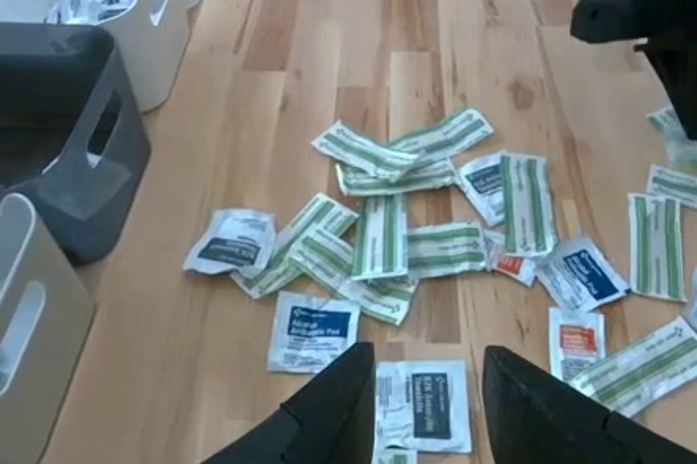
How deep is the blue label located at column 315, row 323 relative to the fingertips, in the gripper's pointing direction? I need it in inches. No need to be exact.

7 in

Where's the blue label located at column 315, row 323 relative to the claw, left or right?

left

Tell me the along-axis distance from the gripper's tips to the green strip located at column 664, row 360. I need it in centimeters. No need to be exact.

17 cm

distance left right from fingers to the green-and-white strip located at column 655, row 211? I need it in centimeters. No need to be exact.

17 cm to the right

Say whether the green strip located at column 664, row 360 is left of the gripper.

no

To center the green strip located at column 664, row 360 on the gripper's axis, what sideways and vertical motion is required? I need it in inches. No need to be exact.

6 in to the right, 3 in down

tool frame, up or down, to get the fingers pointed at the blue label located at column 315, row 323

down

